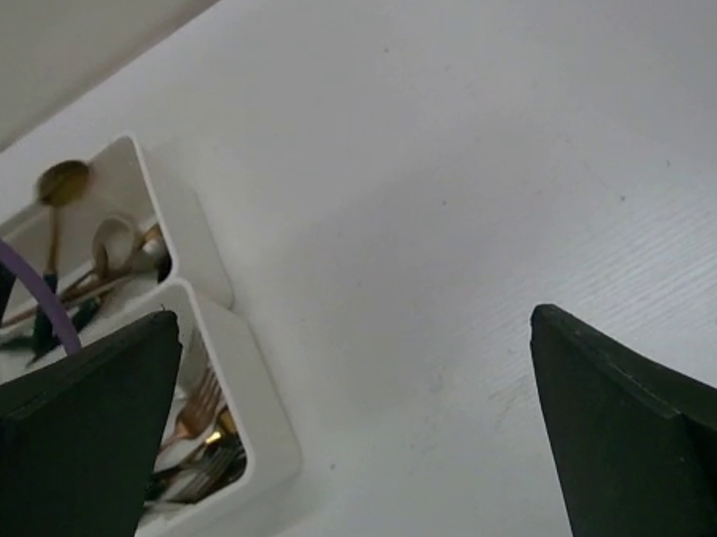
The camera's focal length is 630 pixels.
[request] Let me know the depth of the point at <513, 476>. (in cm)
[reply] 39.1 cm.
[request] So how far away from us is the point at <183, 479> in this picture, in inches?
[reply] 18.4 in.
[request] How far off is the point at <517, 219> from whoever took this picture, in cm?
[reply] 43.5 cm.
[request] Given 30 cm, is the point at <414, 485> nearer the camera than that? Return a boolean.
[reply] False
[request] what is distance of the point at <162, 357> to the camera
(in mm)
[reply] 139 mm.
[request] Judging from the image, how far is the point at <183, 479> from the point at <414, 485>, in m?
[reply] 0.175 m.
